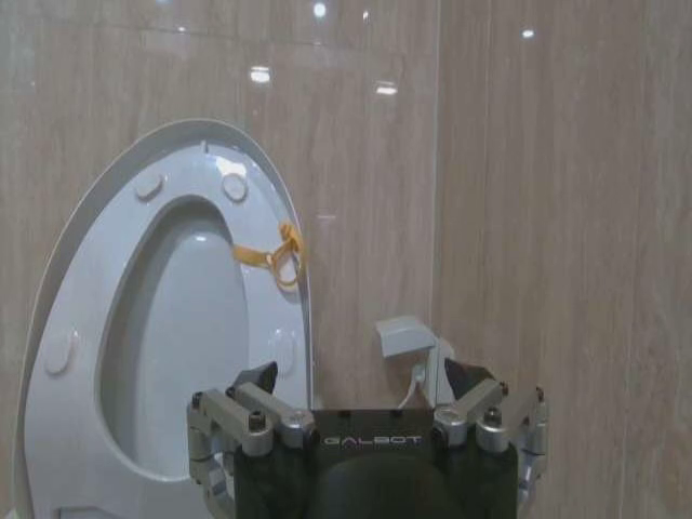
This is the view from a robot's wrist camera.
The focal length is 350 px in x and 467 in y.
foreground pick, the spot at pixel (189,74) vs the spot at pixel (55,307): spot at pixel (55,307)
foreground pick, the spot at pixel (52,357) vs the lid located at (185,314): spot at pixel (52,357)
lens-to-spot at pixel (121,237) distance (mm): 516
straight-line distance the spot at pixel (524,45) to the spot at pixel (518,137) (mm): 98
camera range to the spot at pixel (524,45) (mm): 493
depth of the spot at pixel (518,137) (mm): 500
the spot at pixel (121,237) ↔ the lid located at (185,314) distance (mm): 125
